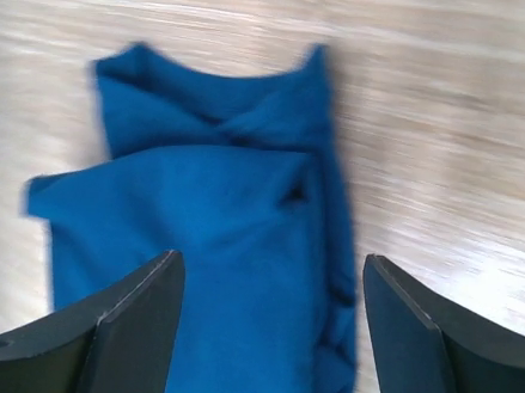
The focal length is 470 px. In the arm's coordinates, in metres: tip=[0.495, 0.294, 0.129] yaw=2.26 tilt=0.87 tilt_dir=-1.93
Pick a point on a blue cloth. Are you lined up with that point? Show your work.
Blue cloth: at (223, 174)
Spot straight below the gripper: (382, 216)
Offset right in the picture ≈ -0.072 m
Offset up in the picture ≈ 0.021 m
Picture right, in the arm's axes = (cos(yaw), sin(yaw)) = (cos(2.26), sin(2.26)) = (-0.636, 0.772)
Picture up, in the arm's axes = (-sin(yaw), cos(yaw)) = (-0.772, -0.636)
Move = offset right * picture right + offset up * picture up = -0.072 * (-0.636, 0.772) + 0.021 * (-0.772, -0.636) = (0.030, -0.069) m
Goal = tip + move = (0.495, 0.294) + (0.030, -0.069) = (0.525, 0.225) m
Distance to move = sqrt(0.030^2 + (-0.069)^2) = 0.075 m
Lined up (within 0.02 m)? 0.075 >= 0.02, so no
